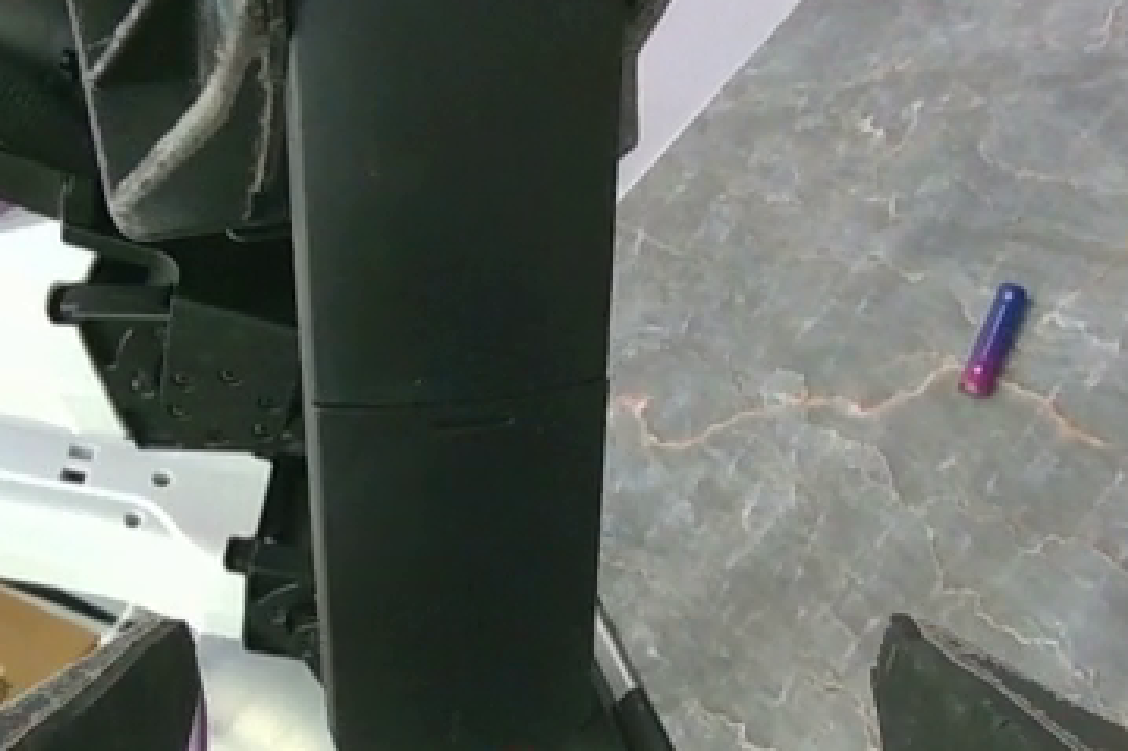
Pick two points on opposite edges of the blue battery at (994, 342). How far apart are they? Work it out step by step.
Actual span ≈ 4.3 cm
Endpoints: (972, 395), (1018, 288)
Span in pixels = √((1018 - 972)² + (395 - 288)²) = 116 px
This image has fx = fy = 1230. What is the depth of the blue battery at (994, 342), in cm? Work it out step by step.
Depth = focal length × actual span / span in pixels = 1230 × 4.3 / 116 = 45.6 cm
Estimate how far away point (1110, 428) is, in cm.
39.2
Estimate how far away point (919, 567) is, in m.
0.421
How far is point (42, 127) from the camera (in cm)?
27.3
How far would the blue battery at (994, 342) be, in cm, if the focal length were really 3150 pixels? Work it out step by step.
Depth = focal length × actual span / span in pixels = 3150 × 4.3 / 116 = 116.8 cm
